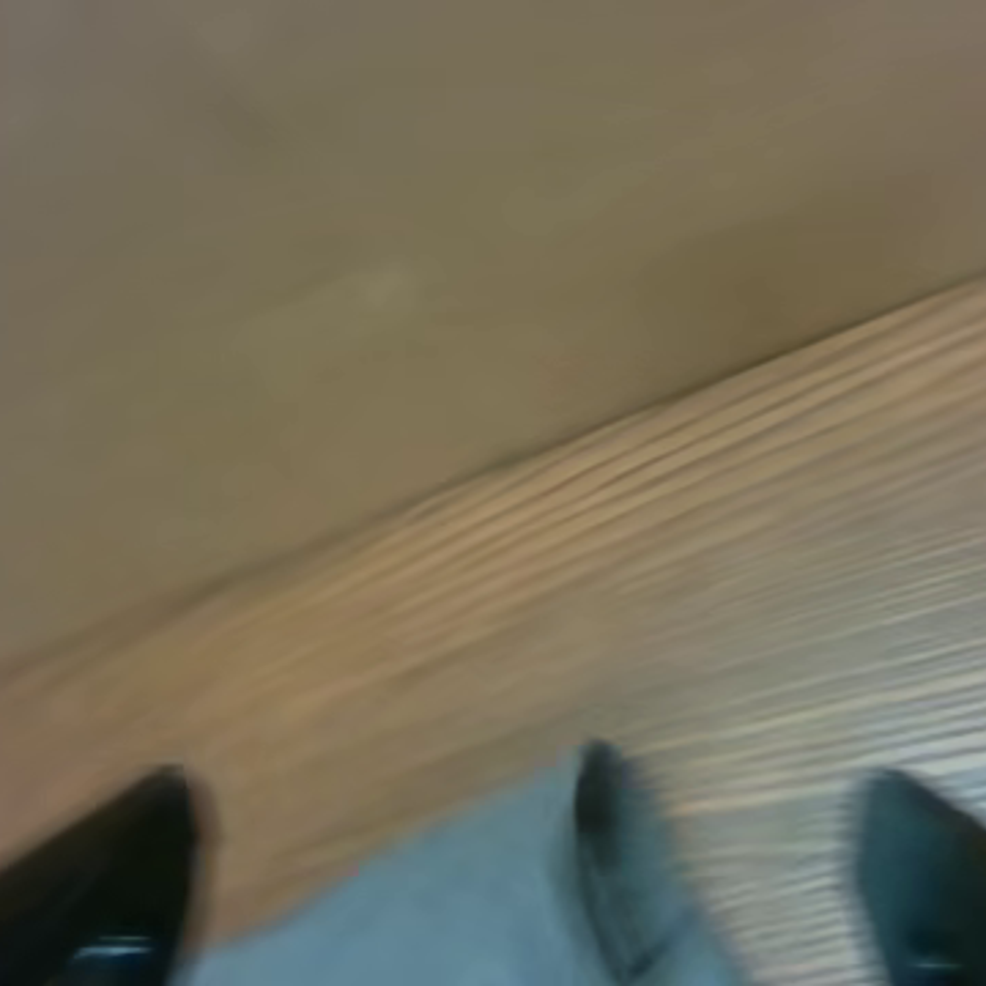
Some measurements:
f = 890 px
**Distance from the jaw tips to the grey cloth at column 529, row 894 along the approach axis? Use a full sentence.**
Projected onto the approach axis, the distance from the fingertips to the grey cloth comes to 13.3 centimetres.

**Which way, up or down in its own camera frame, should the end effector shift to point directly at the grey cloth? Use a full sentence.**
To line up on the grey cloth, the camera view shows the gripper should go down.

